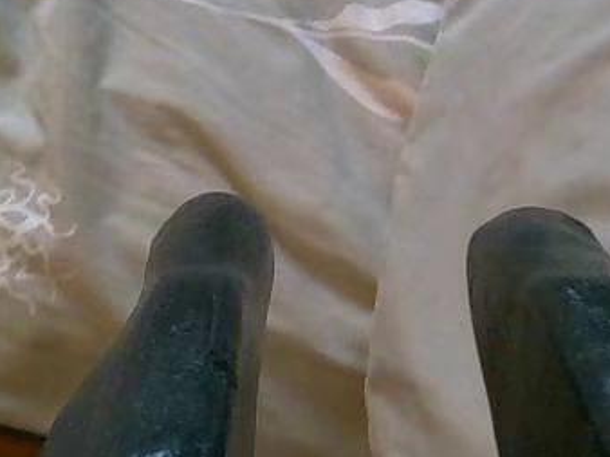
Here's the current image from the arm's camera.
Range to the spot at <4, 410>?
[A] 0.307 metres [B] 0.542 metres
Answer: [A]
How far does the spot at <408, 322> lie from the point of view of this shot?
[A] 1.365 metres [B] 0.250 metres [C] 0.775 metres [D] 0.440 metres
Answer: [B]
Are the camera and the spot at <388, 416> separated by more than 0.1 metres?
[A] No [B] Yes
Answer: [B]
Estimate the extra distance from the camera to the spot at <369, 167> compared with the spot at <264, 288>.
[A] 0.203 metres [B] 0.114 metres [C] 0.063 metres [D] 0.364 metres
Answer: [A]
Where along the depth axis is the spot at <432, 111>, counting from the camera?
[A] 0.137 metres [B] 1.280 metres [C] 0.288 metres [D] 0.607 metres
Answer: [C]
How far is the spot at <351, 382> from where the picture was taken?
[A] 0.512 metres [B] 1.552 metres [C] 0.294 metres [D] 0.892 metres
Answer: [C]
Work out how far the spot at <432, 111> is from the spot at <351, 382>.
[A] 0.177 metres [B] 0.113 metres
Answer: [B]
